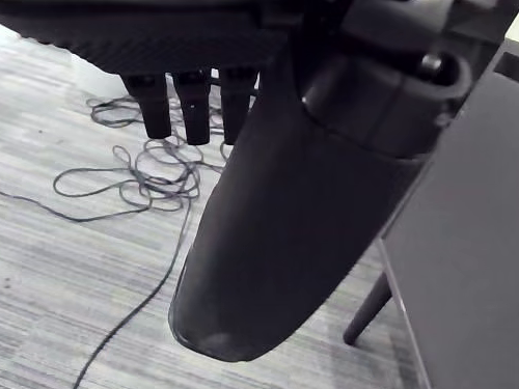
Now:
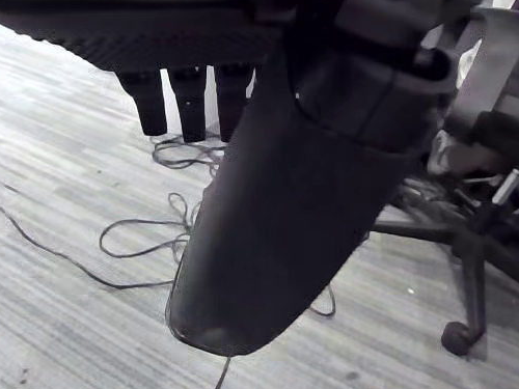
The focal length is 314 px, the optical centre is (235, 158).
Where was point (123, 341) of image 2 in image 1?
[89, 253]
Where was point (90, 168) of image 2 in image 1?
[31, 129]
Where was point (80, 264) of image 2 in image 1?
[39, 203]
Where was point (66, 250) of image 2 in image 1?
[23, 194]
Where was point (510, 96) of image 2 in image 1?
hidden
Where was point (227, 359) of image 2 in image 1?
[177, 256]
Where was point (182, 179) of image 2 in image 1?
[123, 136]
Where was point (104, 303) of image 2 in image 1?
[67, 229]
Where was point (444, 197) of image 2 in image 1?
hidden
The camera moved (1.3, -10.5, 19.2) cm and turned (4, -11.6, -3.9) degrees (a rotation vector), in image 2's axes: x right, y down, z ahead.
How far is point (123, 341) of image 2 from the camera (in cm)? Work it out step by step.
In image 1: (89, 253)
Lens distortion: small
Corrected for the turn = (89, 253) rotated by (-4, 11.6, 3.9) degrees = (152, 262)
Parallax in y = 262 - 341 = -79 px
Pixels from centre = 262 - 158 = 104 px
Depth = (focal length * move down - pixels from centre * move ahead) / parallax = (314 * (-10.5) - 104 * 19.2) / (-79) = (-3297 - 1996.8) / (-79) = -5293.8 / (-79) = 67.0 cm
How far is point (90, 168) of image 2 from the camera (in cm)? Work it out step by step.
In image 1: (31, 129)
Lens distortion: small
Corrected for the turn = (31, 129) rotated by (-4, 11.6, 3.9) degrees = (114, 142)
Parallax in y = 142 - 168 = -26 px
Pixels from centre = 142 - 158 = -16 px
Depth = (focal length * move down - pixels from centre * move ahead) / parallax = (314 * (-10.5) - (-16) * 19.2) / (-26) = (-3297 - (-307.2)) / (-26) = -2989.8 / (-26) = 115.0 cm
